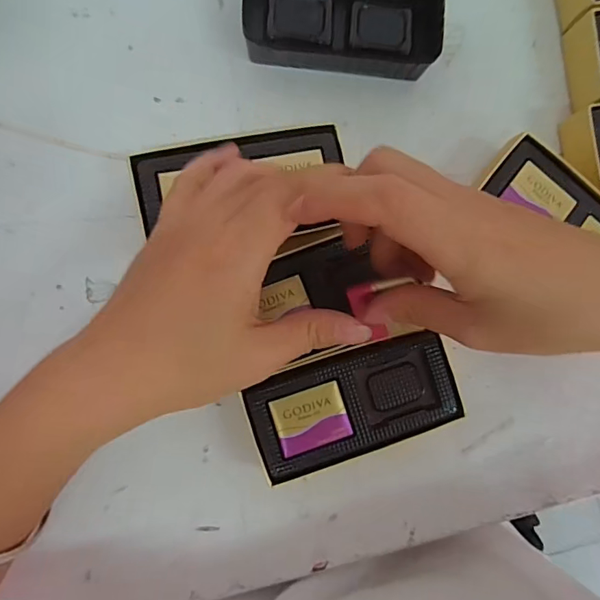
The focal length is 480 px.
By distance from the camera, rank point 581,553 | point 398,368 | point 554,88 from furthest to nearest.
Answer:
point 581,553, point 554,88, point 398,368

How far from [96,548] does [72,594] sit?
27mm

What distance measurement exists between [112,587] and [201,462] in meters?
0.082

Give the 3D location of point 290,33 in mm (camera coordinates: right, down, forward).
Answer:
(-5, -159, 287)

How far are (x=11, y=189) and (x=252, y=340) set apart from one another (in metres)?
0.188

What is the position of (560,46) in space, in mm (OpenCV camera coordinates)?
(173, -167, 309)

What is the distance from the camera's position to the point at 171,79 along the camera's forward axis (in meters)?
0.293

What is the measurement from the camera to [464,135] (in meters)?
0.303

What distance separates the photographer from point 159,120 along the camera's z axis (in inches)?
11.38

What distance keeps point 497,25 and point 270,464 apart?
308 millimetres

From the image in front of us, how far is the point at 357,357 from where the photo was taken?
0.864ft

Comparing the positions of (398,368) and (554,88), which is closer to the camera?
(398,368)

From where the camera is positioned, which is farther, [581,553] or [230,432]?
[581,553]

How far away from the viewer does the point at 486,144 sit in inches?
11.82

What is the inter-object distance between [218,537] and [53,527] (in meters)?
0.089

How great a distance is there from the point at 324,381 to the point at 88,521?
0.154m

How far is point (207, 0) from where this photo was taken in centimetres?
29.7

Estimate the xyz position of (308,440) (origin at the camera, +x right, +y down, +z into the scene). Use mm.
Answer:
(5, 75, 258)

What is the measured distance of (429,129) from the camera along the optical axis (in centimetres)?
30.3

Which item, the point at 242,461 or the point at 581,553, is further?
the point at 581,553

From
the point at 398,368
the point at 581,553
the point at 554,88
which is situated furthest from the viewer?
the point at 581,553

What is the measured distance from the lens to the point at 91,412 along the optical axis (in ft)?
0.612

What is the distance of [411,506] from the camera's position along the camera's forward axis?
292 mm
